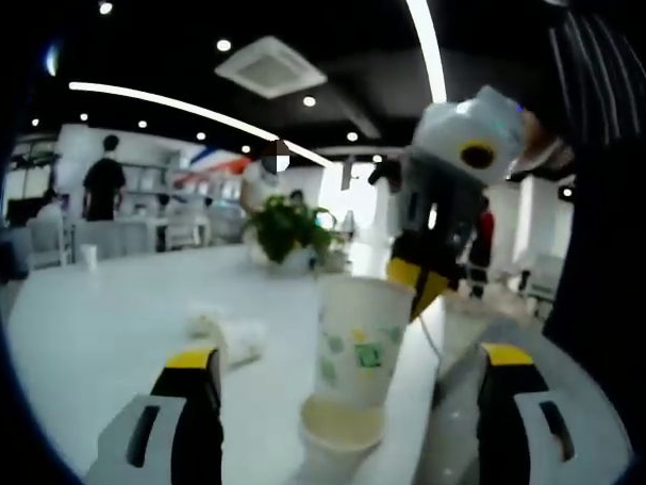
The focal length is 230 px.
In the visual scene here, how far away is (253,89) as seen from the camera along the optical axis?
223.6 cm

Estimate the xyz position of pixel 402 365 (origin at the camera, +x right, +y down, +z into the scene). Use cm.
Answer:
(14.2, 22.2, 35.0)

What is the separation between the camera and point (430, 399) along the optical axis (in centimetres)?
25.3

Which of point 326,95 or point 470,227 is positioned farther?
point 326,95

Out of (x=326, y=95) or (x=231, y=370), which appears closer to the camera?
(x=231, y=370)

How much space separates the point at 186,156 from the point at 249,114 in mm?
1775

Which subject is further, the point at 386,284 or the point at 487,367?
the point at 386,284

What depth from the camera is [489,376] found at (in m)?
0.06

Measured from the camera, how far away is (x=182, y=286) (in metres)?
0.59

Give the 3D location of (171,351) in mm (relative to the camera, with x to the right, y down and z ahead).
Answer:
(-269, 181, 296)

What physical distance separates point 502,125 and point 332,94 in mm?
3670

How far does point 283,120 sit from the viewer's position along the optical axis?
419.1 cm

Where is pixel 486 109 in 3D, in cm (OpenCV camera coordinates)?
(11.0, -9.6, 10.7)

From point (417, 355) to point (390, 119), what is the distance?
4.20m

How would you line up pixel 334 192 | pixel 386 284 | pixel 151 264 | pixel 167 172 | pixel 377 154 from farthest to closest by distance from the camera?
pixel 334 192 > pixel 377 154 > pixel 167 172 > pixel 151 264 > pixel 386 284

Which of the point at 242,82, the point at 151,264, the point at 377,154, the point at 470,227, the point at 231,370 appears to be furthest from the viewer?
the point at 377,154

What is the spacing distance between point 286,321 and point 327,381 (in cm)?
38.9

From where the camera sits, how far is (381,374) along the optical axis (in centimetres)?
11.7

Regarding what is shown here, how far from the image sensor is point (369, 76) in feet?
7.78

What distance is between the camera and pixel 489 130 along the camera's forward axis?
0.10 metres

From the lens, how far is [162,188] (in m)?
3.80

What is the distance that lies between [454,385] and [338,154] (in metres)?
5.79

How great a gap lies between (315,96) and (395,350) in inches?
152.82
